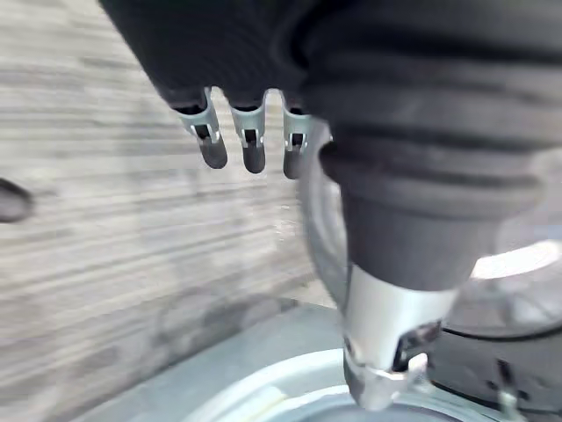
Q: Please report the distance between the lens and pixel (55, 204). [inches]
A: Roughly 17.1 in.
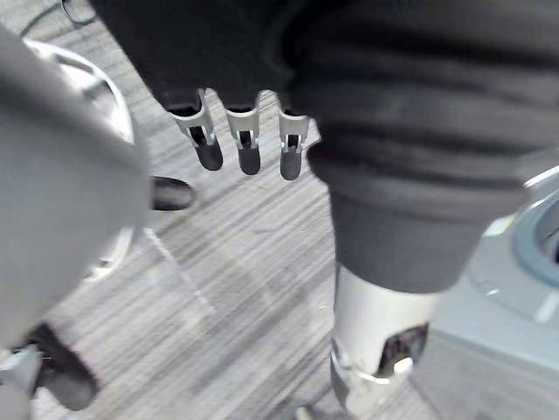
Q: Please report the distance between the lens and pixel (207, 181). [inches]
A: Roughly 22.3 in.
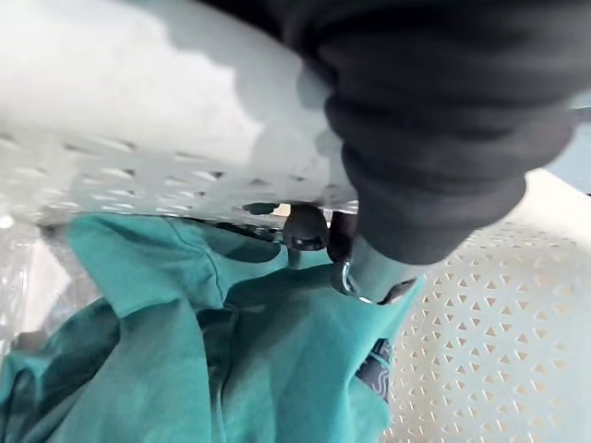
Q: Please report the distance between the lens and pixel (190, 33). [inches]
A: Roughly 1.8 in.
